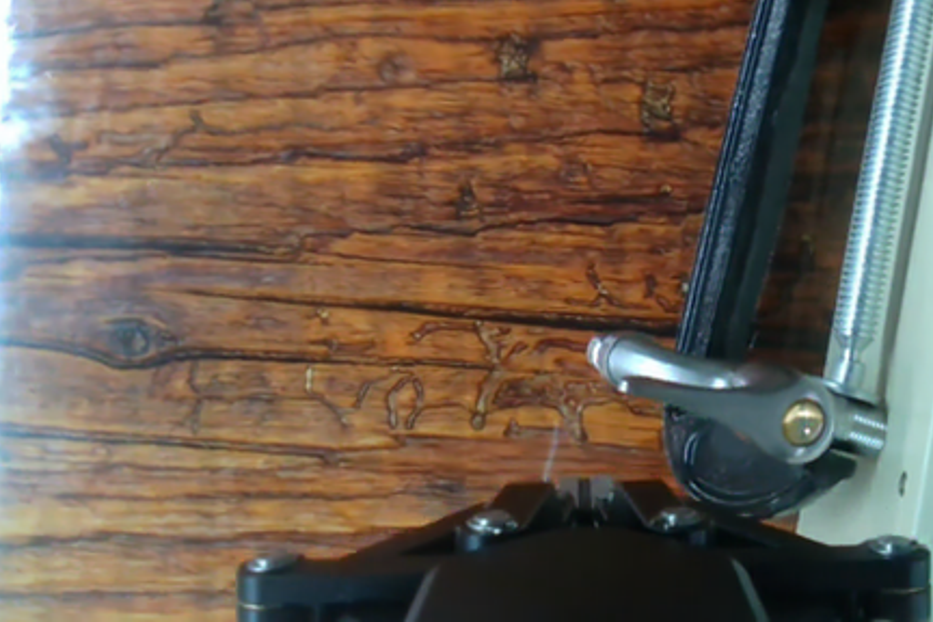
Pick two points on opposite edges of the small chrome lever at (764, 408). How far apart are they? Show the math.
Real span ~ 11.0 cm
Edges: (589, 353), (881, 445)
Span in pixels = sqrt((881 - 589)**2 + (445 - 353)**2) = 306 px
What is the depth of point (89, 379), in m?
0.483
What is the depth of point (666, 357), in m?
0.339
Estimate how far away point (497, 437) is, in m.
0.477
